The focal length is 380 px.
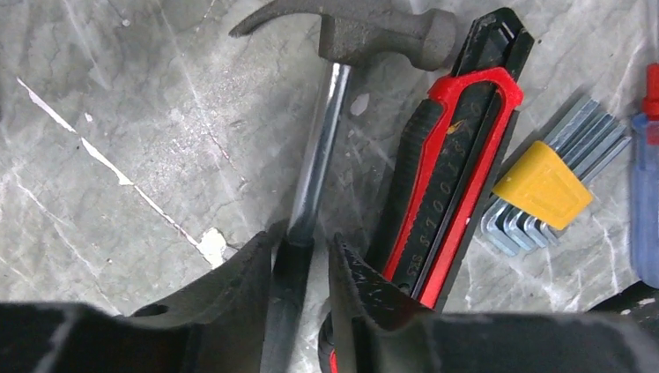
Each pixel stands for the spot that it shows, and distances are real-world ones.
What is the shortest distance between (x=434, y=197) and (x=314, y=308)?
0.234 feet

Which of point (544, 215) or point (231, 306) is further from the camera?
point (544, 215)

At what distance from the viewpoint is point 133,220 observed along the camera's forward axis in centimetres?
14.7

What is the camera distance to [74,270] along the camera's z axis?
0.153 m

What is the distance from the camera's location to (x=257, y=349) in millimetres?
108

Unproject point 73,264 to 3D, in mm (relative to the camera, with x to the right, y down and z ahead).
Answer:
(-107, 32, 153)

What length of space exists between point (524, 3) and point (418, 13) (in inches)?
1.35

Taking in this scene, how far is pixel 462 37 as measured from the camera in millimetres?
128

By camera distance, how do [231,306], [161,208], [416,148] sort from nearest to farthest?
[231,306]
[416,148]
[161,208]

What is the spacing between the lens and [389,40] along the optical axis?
0.113 meters

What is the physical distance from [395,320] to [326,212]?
0.082m

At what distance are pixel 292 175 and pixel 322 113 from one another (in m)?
0.029

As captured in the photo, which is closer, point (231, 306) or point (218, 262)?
point (231, 306)

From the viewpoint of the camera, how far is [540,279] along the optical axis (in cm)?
16.1

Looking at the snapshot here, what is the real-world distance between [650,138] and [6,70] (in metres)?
0.220

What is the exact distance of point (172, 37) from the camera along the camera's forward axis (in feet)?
0.408

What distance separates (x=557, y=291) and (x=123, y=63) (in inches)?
7.55

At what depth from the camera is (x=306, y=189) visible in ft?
0.445

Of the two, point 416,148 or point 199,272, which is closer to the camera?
point 416,148

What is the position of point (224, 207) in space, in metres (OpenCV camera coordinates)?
(-0.041, 0.008, 0.146)

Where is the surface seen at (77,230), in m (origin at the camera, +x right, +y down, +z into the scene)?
(-0.101, 0.018, 0.147)

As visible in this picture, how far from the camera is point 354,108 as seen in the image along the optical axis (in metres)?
0.134

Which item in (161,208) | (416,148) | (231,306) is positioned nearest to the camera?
(231,306)
